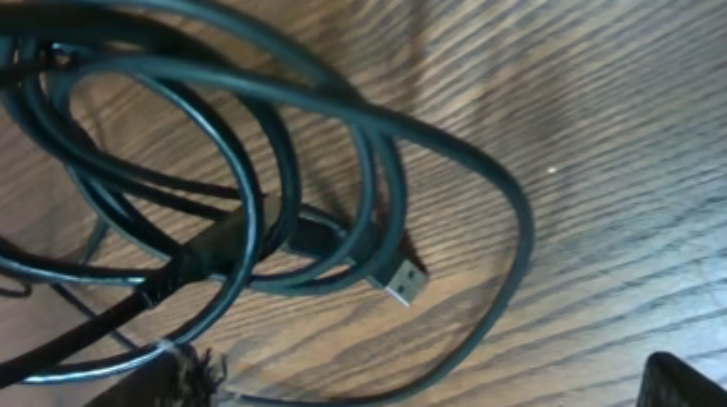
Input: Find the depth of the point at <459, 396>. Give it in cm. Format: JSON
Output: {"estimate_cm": 22.8}
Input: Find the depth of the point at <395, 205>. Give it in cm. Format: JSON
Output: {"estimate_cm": 18.6}
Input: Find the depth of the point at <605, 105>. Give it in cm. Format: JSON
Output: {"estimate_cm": 15.3}
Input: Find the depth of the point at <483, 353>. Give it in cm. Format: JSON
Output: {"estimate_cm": 21.3}
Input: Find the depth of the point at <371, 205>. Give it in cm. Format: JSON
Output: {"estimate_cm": 19.1}
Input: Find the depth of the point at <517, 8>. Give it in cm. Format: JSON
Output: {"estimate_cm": 15.3}
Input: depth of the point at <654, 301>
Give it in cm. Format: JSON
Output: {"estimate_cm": 17.1}
